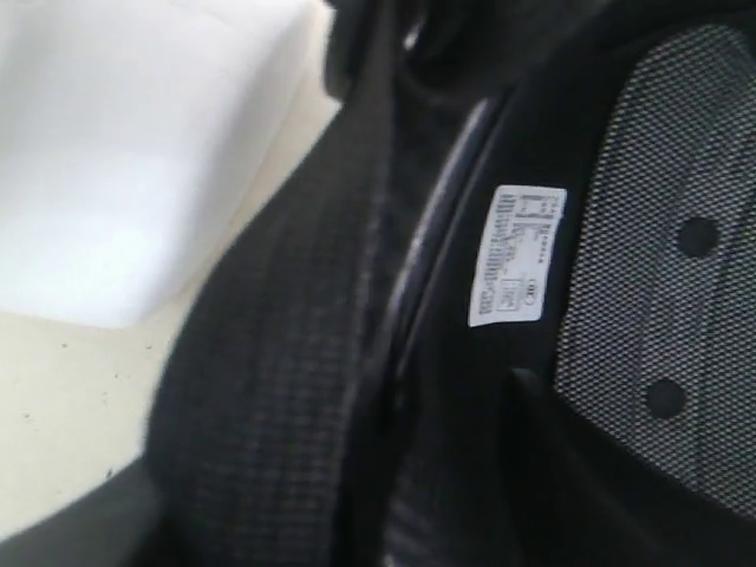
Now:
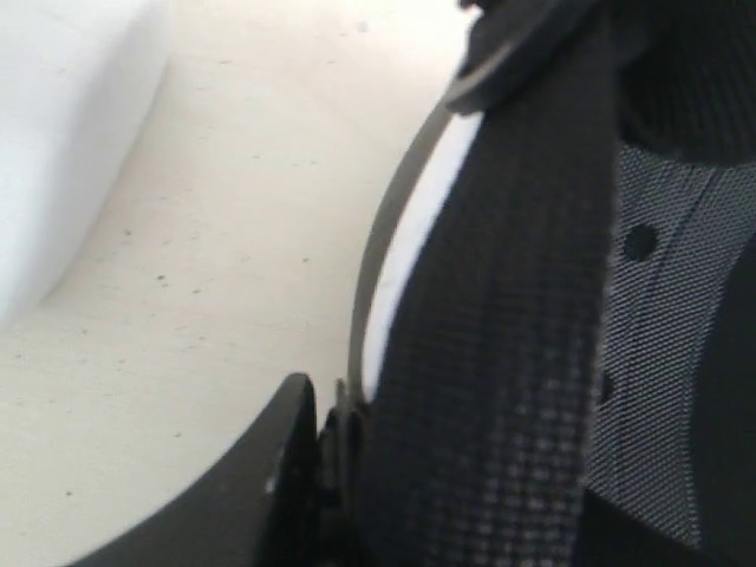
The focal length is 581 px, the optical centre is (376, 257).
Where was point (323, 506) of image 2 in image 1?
on the gripper
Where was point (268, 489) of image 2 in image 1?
on the gripper
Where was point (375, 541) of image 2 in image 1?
on the gripper
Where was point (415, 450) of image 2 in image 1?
on the gripper
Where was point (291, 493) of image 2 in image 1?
on the gripper
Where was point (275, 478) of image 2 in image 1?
on the gripper
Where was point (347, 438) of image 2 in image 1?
on the gripper
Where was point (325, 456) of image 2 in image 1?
on the gripper
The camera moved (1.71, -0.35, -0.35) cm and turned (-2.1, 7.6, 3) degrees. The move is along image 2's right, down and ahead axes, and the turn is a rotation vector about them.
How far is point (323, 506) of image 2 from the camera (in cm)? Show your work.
In image 1: it moves with the camera, so can't triangulate
Estimated depth ≈ 7.5 cm
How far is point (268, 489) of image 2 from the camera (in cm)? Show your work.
In image 1: it moves with the camera, so can't triangulate
Estimated depth ≈ 6.7 cm
